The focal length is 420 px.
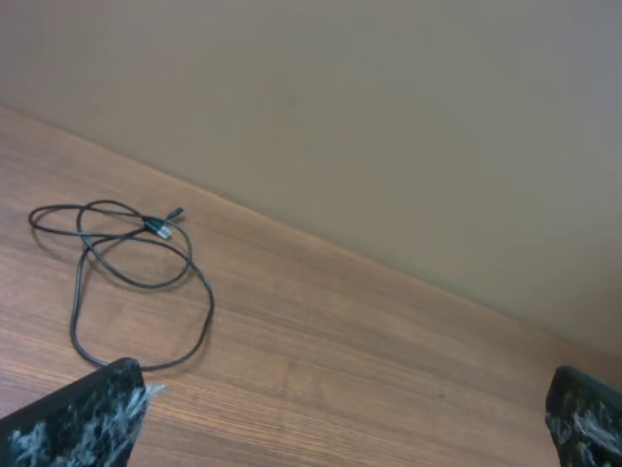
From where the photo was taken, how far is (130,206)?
0.53 meters

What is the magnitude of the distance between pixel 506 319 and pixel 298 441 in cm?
52.6

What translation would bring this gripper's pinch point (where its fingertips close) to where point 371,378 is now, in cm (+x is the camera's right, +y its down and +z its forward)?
(5.8, 12.5, 36.2)

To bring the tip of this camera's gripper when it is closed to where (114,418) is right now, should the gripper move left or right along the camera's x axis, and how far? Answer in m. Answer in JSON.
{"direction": "left", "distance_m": 0.047}

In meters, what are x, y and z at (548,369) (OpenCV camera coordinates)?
(0.389, 0.222, 0.650)

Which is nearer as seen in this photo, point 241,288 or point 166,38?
point 241,288

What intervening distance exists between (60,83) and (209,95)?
19.5 centimetres

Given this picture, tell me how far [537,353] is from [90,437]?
74.8cm

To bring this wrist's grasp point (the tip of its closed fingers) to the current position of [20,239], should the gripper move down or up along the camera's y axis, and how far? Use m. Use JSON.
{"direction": "up", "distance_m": 0.029}

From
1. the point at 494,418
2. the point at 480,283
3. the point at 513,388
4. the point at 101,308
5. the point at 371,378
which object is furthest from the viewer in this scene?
the point at 480,283

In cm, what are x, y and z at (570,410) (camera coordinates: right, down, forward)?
(5.4, 3.7, 8.1)

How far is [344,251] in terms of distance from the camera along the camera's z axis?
0.68m

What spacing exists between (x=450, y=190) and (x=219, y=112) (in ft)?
1.19

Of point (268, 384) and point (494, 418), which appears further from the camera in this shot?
point (494, 418)

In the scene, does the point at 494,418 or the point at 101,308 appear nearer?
the point at 101,308

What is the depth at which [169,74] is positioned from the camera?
581 millimetres

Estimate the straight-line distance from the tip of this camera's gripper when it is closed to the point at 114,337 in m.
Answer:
0.33

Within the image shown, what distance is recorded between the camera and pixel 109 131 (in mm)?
621

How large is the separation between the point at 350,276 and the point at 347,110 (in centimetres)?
23.9

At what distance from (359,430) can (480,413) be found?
0.605ft

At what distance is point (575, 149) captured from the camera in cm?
60.1

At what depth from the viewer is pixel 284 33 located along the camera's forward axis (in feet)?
1.80

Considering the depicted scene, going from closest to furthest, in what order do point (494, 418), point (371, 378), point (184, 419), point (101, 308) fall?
point (184, 419) < point (101, 308) < point (371, 378) < point (494, 418)

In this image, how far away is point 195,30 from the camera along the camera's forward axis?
55.4 centimetres

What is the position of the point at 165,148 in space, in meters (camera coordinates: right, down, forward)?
(-0.209, -0.123, 0.630)

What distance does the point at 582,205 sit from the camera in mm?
644

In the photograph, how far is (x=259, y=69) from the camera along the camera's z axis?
1.877ft
